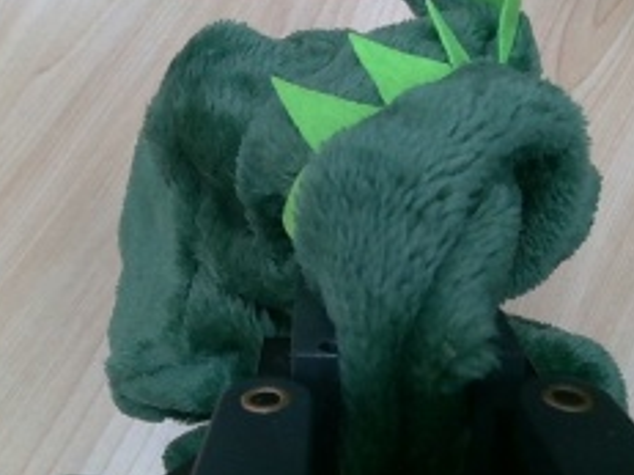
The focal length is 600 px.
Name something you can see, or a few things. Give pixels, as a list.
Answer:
- green plush (426, 229)

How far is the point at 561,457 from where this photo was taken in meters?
0.060

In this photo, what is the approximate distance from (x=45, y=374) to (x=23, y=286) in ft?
0.135

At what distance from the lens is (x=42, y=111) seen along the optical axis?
288 millimetres

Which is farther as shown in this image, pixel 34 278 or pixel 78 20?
pixel 78 20

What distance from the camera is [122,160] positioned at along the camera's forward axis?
0.911 ft

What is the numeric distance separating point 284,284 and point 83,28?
24.3 cm

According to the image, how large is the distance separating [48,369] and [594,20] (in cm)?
29.0

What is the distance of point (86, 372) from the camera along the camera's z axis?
0.252m

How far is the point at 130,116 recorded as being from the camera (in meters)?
0.283

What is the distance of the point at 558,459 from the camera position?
0.060 metres

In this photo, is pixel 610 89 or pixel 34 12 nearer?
pixel 610 89

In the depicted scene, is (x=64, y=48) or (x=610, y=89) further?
(x=64, y=48)

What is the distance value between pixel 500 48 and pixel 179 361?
0.092 metres

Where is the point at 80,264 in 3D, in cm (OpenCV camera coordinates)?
(-10.5, 1.3, 26.6)

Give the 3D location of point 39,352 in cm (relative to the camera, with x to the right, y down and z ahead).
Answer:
(-12.0, 5.0, 25.6)

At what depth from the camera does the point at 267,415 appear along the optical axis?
0.070m

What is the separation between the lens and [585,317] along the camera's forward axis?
0.242 metres
